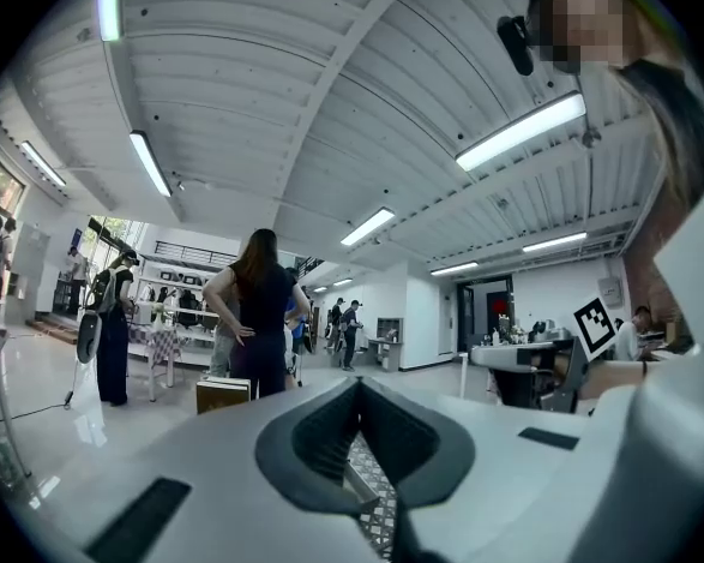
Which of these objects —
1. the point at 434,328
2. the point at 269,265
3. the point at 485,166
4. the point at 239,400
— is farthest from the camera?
the point at 434,328

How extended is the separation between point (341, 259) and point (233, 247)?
5.097 metres

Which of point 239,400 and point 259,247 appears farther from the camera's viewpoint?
point 259,247

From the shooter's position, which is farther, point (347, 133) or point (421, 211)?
point (421, 211)

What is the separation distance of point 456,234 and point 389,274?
199.1cm

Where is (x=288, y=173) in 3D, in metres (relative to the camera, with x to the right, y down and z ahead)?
(-0.732, -1.241, 1.855)

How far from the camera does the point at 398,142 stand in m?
1.549

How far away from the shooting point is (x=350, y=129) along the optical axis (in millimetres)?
1464

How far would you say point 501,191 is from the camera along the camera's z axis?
1.857 meters

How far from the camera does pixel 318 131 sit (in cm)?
149.6

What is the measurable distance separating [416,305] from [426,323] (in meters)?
0.579

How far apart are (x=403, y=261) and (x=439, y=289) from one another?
1438 millimetres

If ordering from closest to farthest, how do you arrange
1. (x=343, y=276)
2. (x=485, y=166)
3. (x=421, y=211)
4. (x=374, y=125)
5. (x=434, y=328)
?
(x=374, y=125) < (x=485, y=166) < (x=421, y=211) < (x=434, y=328) < (x=343, y=276)

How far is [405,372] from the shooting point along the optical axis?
3703 millimetres

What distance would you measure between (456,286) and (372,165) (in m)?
4.714

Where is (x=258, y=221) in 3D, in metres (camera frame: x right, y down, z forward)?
(-1.780, -1.149, 3.162)

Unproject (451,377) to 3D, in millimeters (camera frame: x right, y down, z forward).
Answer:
(2102, 2031, 3227)

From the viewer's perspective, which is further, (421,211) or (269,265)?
(421,211)

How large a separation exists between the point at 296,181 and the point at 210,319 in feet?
9.440

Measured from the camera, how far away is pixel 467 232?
297.8cm

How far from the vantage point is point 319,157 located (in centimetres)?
182.9

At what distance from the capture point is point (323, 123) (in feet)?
4.606

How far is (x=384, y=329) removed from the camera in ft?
14.513
